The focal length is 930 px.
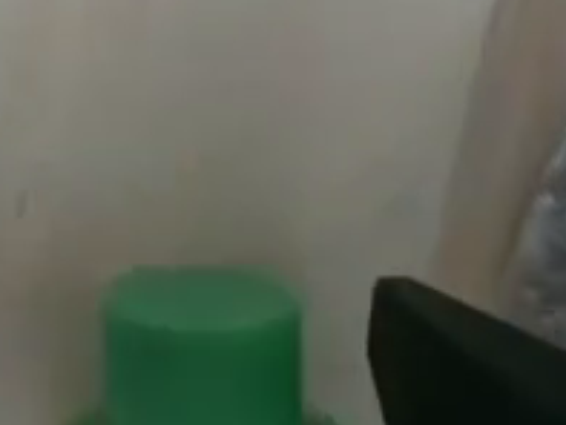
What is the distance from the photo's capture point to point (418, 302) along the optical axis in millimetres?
104

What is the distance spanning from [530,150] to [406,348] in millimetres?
39

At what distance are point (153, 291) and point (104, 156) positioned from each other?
0.02m

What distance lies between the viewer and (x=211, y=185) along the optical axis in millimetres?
119

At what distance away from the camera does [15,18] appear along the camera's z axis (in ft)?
0.36

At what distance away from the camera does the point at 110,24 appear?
0.366ft

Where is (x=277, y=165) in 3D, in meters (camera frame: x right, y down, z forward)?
(-0.001, -0.006, 0.121)

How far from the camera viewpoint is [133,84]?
0.11 m

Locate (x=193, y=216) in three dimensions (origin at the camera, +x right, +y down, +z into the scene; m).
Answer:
(-0.012, 0.001, 0.119)

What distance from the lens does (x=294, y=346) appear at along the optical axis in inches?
4.16

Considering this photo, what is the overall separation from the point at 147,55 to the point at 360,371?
51 millimetres

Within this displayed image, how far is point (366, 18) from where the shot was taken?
0.12 metres

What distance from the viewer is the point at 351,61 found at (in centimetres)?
12.0

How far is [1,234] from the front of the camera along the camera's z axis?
0.11 meters

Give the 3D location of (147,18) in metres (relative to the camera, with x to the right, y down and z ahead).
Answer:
(-0.017, -0.024, 0.113)

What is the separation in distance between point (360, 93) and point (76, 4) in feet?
0.12
